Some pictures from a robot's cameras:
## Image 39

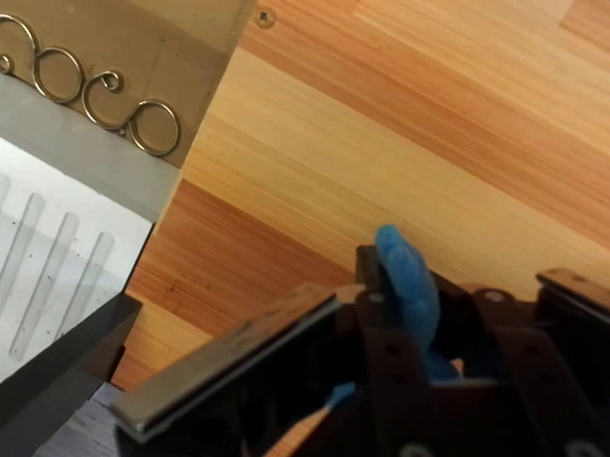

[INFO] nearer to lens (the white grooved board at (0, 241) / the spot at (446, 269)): the spot at (446, 269)
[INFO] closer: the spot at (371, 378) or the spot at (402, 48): the spot at (371, 378)
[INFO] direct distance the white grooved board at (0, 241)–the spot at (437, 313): 0.242m
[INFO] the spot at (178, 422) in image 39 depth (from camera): 0.083m
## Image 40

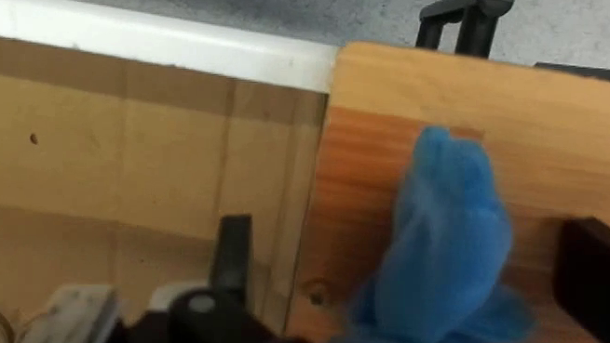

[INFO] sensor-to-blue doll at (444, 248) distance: 0.137m
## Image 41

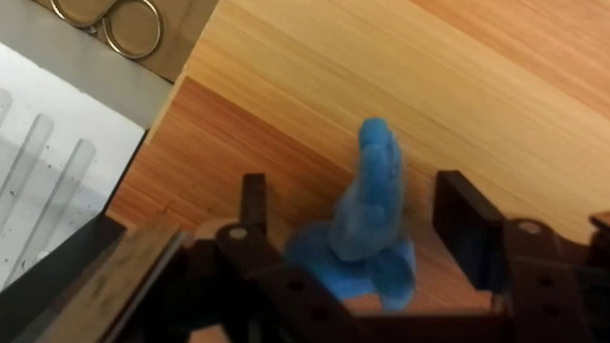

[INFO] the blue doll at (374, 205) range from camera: 0.139m
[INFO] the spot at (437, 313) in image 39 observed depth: 0.122m
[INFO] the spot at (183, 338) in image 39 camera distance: 0.239m
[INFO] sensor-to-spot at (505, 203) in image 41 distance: 0.192m
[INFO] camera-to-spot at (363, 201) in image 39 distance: 0.207m
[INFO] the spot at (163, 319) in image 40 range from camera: 0.116m
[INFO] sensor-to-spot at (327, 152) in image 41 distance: 0.190m
